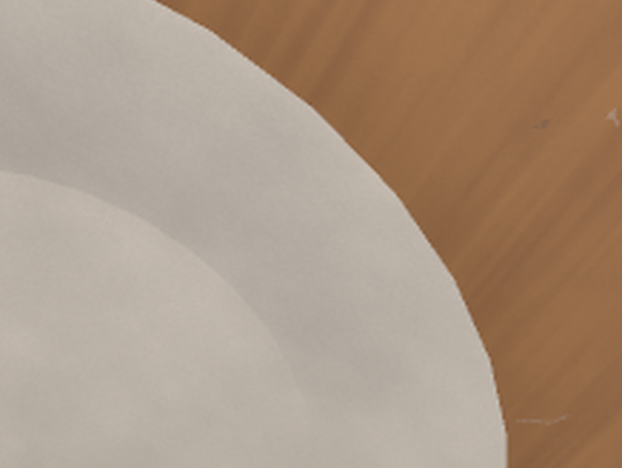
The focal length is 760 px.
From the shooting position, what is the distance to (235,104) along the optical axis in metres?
0.155

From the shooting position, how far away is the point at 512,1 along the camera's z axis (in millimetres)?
154

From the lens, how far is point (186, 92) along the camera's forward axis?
0.158m

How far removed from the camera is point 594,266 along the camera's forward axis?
0.172 meters

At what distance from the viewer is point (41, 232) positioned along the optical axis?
19.5 cm

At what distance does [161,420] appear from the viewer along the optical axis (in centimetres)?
21.3

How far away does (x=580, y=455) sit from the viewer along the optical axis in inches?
7.68

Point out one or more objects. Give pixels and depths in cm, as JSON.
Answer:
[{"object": "plate", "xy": [72, 355], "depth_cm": 20.9}]

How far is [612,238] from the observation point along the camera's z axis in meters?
0.168
